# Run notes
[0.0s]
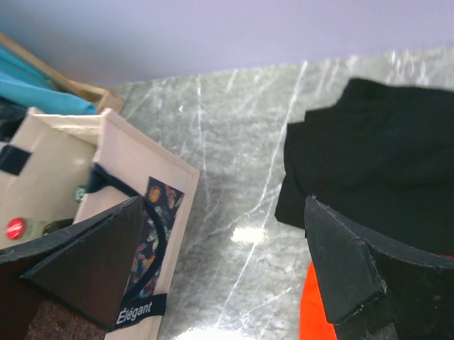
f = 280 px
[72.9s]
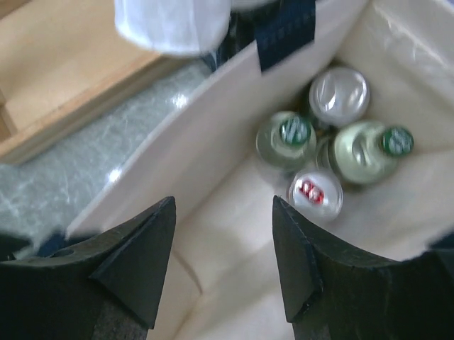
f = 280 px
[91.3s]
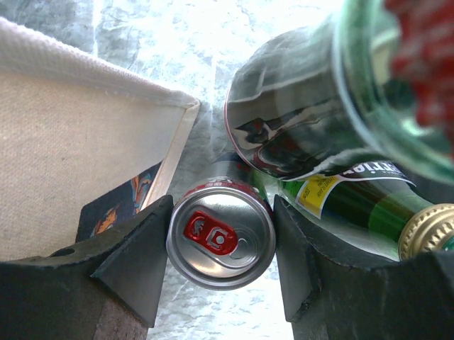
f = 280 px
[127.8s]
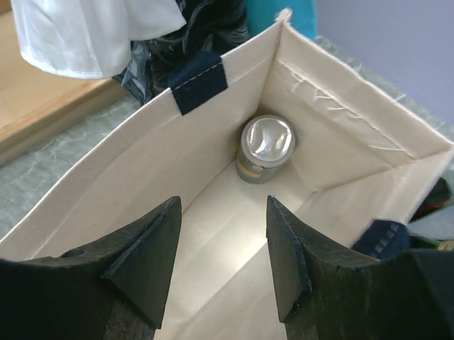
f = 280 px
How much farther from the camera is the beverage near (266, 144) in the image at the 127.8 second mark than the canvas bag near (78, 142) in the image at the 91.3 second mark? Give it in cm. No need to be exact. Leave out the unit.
19
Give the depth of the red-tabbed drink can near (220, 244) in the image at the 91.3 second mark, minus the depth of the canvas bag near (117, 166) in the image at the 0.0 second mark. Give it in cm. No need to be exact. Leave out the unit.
-22
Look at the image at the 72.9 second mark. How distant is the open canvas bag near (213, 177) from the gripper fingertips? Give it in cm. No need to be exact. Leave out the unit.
20
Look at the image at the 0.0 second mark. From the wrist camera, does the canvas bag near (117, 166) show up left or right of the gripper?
left
